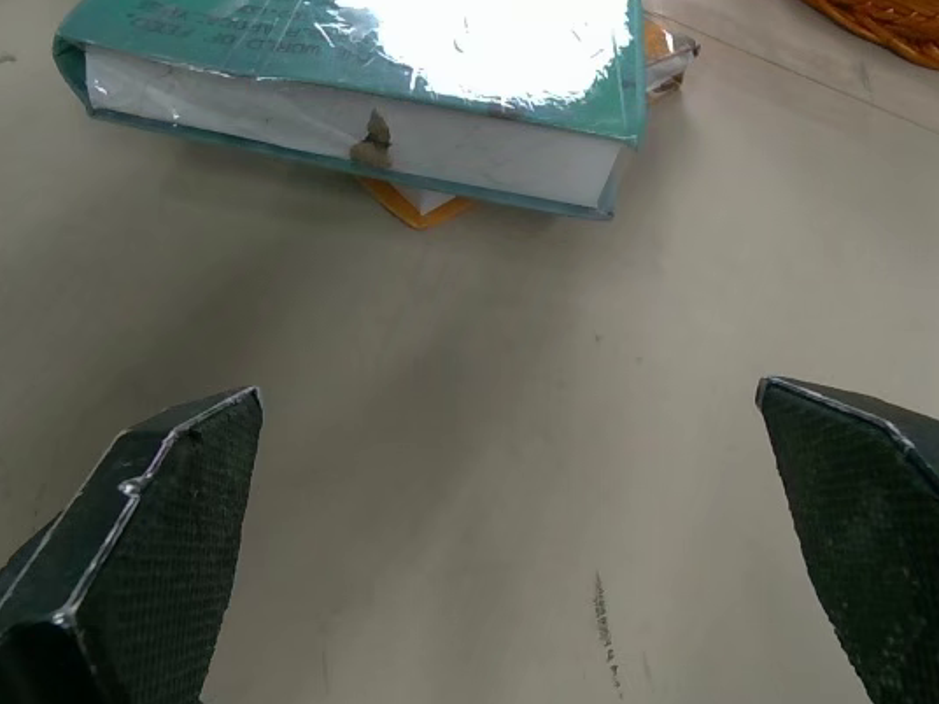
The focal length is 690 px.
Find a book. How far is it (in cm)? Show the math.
Pixel: (438, 49)
Edges: (58, 63), (643, 63)
Size in the image = 643 - 58 = 585 px
Real size ≈ 17.3 cm
Depth = focal length * real size / size in the image = 690 * 17.3 / 585 = 20.4 cm
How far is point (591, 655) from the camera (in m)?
0.16
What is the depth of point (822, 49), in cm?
33.9
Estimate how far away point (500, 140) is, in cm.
19.4
